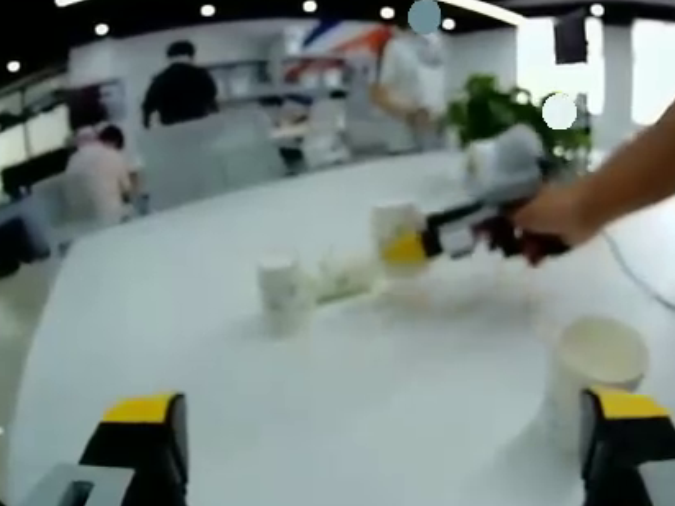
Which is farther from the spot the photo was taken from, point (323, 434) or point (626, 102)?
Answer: point (626, 102)
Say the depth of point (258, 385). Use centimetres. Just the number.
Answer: 32.3
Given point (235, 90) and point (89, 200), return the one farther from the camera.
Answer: point (235, 90)
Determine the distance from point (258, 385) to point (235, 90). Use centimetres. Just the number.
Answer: 507.1
